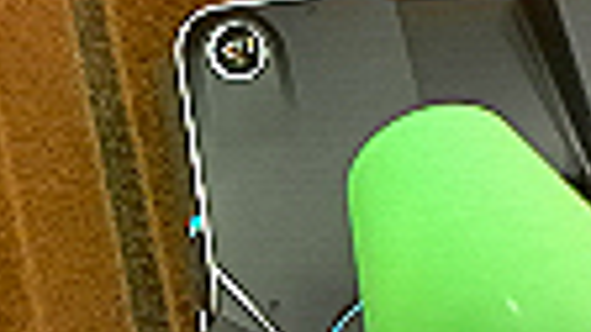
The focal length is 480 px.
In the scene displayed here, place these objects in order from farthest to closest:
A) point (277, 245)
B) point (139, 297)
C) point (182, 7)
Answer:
point (182, 7) → point (139, 297) → point (277, 245)

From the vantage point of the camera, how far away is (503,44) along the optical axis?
549mm

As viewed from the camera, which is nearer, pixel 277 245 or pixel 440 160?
pixel 440 160

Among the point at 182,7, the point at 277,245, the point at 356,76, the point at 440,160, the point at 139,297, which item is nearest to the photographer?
the point at 440,160

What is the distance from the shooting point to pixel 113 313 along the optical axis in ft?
2.167

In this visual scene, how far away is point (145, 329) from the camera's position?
2.186 ft

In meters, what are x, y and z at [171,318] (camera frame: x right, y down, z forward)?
(-0.177, 0.218, 0.675)

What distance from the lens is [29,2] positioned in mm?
683

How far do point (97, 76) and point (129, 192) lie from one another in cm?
17.3

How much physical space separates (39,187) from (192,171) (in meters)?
0.355

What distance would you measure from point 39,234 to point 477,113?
65.2 cm

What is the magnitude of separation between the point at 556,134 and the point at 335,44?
27.3 centimetres

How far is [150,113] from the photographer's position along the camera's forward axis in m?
0.699

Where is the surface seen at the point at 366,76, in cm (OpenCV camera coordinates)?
(6.9, -8.7, 46.9)

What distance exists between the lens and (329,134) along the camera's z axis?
17.71 inches

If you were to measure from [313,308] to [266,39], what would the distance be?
249mm

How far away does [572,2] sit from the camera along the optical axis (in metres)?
0.536

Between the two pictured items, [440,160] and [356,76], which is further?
[356,76]

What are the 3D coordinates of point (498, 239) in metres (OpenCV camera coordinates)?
(0.049, 0.018, 0.115)

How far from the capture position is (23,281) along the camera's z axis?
0.643m

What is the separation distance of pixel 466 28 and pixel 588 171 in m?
0.207

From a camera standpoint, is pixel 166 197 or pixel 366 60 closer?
pixel 366 60

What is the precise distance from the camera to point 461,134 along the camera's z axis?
0.147m
